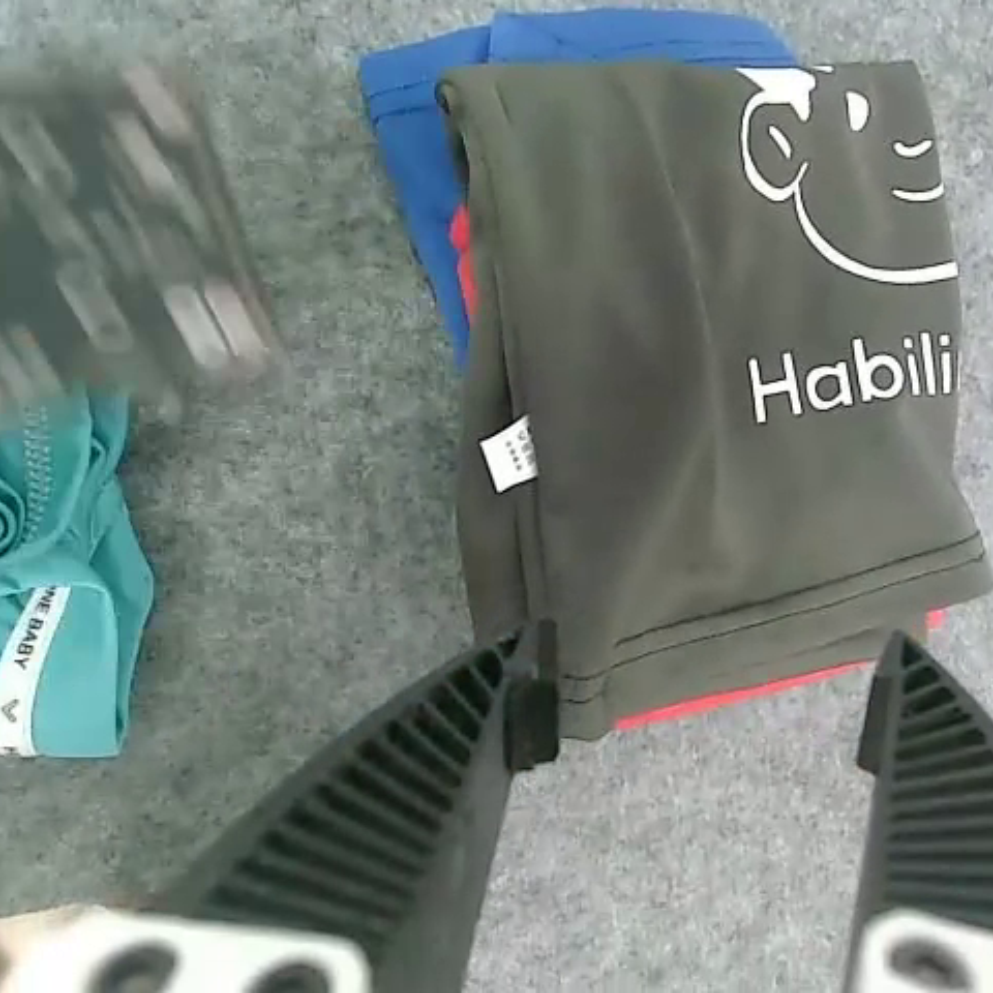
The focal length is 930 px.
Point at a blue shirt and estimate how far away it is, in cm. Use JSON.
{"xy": [408, 92], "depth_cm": 28.3}
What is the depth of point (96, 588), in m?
0.233
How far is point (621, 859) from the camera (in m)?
0.311
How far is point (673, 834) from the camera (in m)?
0.318
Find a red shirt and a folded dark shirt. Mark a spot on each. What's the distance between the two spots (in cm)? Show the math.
Red shirt: at (714, 704), depth ~ 29.9 cm
Folded dark shirt: at (727, 329), depth ~ 26.3 cm
Gap in the image plane ~ 11.4 cm
Depth gap = 29.9 - 26.3 = 3.6 cm
Distance = sqrt(gap in the image plane**2 + depth gap**2) = sqrt(11.4**2 + 3.6**2) = 12.0 cm
